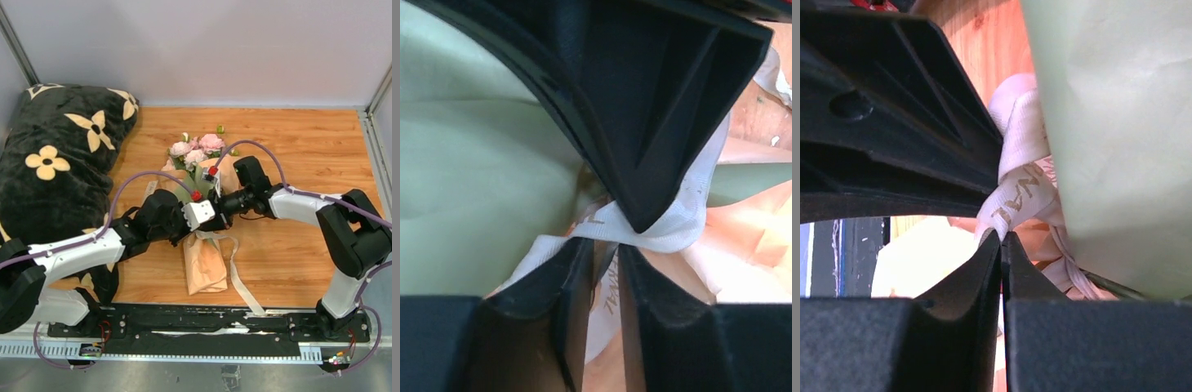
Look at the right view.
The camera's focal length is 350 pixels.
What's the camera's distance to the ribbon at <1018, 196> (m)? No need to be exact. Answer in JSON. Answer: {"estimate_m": 0.13}
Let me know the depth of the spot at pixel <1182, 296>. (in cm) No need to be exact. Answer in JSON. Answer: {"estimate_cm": 12}
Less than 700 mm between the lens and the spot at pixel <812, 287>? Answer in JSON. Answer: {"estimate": true}
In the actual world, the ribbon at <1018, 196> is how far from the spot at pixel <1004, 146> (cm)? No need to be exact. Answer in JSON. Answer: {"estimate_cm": 2}
